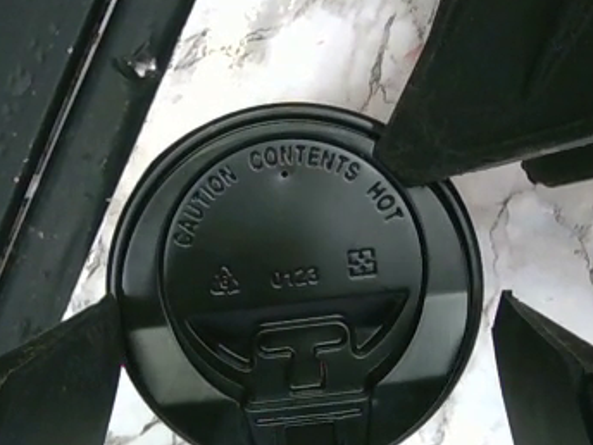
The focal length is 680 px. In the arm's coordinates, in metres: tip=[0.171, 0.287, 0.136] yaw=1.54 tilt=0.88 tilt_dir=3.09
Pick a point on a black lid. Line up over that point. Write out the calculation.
Black lid: pixel (300, 294)
Going straight down, the gripper lands at: (306, 322)
Error right in the picture ≈ -0.001 m
Error up in the picture ≈ 0.007 m
Picture right, in the arm's axes = (cos(yaw), sin(yaw)) = (cos(1.54), sin(1.54)) = (0.031, 1.000)
Picture up, in the arm's axes = (-sin(yaw), cos(yaw)) = (-1.000, 0.031)
Move = error right × picture right + error up × picture up = -0.001 × (0.031, 1.000) + 0.007 × (-1.000, 0.031) = (-0.007, -0.001) m
New position = tip + move = (0.171, 0.287) + (-0.007, -0.001) = (0.164, 0.286) m
Distance to move = √((-0.007)² + (-0.001)²) = 0.007 m
Lined up before moving (within 0.02 m)? 0.007 < 0.02, so yes
